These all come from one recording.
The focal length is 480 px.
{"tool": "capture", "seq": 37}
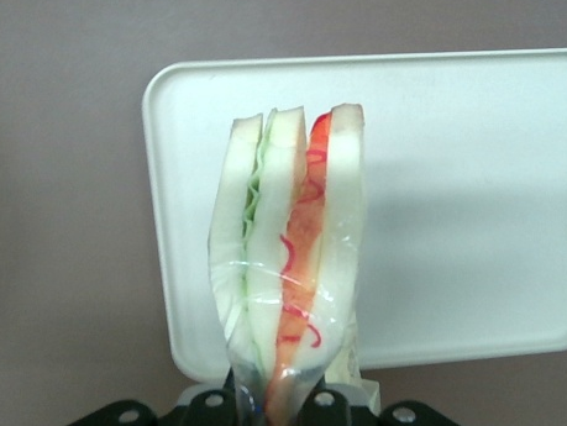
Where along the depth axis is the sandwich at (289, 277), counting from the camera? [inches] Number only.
5.4

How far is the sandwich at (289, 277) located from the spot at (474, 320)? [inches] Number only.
13.4

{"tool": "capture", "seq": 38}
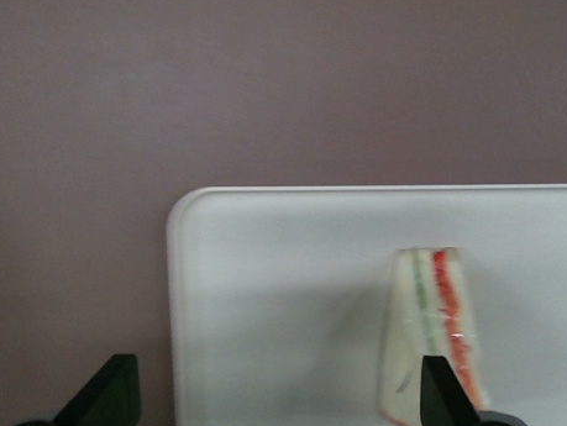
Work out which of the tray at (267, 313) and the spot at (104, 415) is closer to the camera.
spot at (104, 415)

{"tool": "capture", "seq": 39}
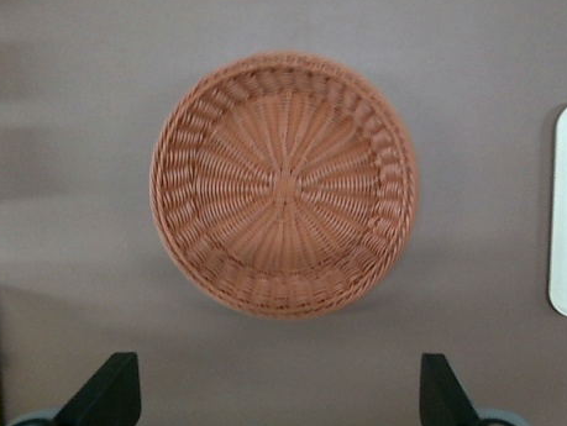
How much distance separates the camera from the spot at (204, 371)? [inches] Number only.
24.4

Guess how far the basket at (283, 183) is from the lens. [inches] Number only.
22.2

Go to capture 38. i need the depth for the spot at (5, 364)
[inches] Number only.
15.2

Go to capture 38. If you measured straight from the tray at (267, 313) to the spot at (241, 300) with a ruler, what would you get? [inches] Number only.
0.9

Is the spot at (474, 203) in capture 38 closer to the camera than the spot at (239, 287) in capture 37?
No.

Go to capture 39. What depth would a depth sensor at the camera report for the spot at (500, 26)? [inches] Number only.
21.1

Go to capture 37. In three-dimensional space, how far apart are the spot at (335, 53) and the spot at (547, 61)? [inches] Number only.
7.0

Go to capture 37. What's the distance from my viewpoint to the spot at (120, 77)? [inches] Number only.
15.1

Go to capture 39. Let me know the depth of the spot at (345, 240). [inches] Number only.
22.4

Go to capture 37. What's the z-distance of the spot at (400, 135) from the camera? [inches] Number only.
15.3

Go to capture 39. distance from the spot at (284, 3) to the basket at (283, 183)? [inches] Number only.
8.2

